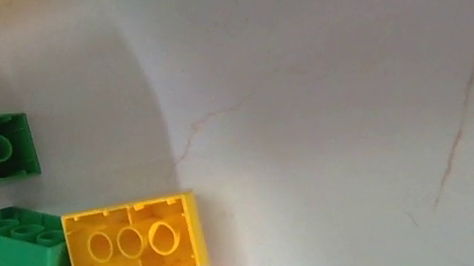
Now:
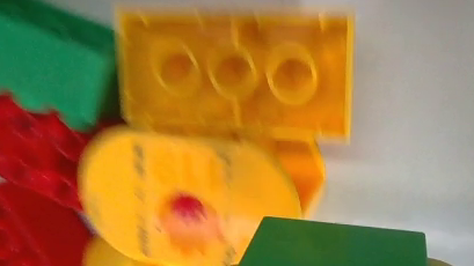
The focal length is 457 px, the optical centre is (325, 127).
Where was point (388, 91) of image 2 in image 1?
[244, 229]
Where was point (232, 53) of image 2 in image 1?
[128, 229]
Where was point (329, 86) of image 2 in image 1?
[185, 238]
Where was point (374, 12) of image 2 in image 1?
[221, 177]
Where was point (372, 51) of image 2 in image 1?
[227, 203]
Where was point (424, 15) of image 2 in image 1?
[251, 173]
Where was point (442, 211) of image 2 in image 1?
out of view
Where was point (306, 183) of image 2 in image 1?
out of view
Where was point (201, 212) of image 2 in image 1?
out of view
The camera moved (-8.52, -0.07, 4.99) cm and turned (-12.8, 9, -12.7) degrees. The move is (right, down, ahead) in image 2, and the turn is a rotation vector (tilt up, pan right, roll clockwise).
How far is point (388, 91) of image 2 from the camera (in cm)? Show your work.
In image 1: (244, 229)
Lens distortion: small
Without the rotation = (244, 229) rotated by (12.8, -9, 12.7) degrees = (160, 99)
Shift in x = 160 − 388 = -228 px
Pixels from centre = 160 − 325 = -165 px
Depth = (focal length × move right − pixels from centre × move ahead) ÷ shift = (457 × (-8.52) − (-165) × 4.99) ÷ (-228) = (-3893.64 − (-823.35)) ÷ (-228) = -3070.29 ÷ (-228) = 13.5 cm
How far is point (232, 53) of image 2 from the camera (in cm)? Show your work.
In image 1: (128, 229)
Lens distortion: small
Without the rotation = (128, 229) rotated by (12.8, -9, 12.7) degrees = (32, 73)
Shift in x = 32 − 232 = -200 px
Pixels from centre = 32 − 325 = -293 px
Depth = (focal length × move right − pixels from centre × move ahead) ÷ shift = (457 × (-8.52) − (-293) × 4.99) ÷ (-200) = (-3893.64 − (-1462.07)) ÷ (-200) = -2431.57 ÷ (-200) = 12.2 cm
